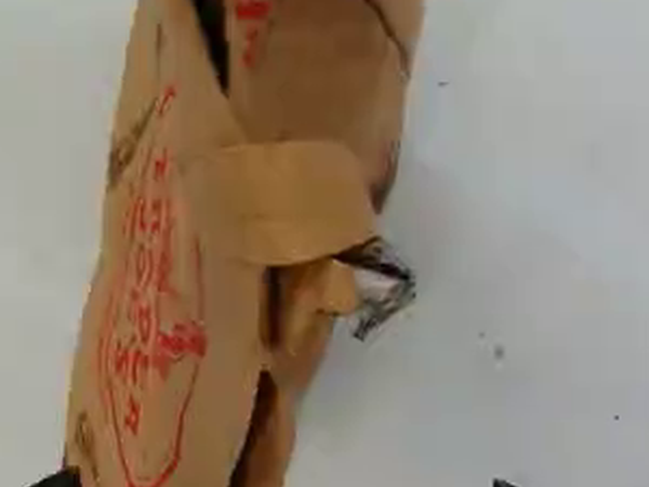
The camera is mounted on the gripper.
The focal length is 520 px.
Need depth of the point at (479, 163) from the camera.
~444 mm.
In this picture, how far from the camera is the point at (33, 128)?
~402 mm.
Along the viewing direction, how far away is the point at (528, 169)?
~449 mm.
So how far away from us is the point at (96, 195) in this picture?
~413 mm.
